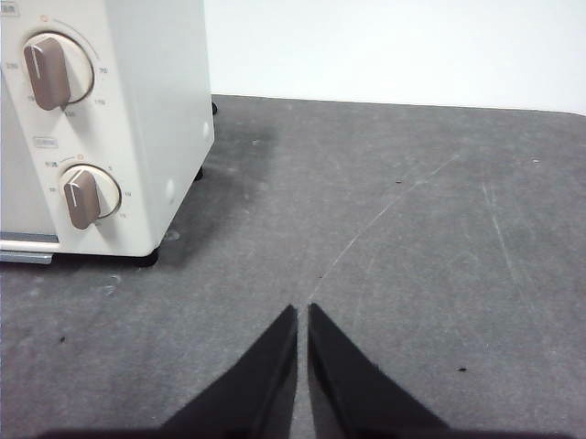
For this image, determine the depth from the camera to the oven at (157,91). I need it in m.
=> Approximately 0.274 m.
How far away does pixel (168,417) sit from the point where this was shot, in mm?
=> Approximately 221 mm.
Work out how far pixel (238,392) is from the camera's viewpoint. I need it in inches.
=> Approximately 2.9 in.
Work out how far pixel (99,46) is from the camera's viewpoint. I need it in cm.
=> Approximately 21.3 cm.
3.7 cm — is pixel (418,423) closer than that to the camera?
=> No.
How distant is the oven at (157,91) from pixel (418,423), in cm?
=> Approximately 26.4 cm.
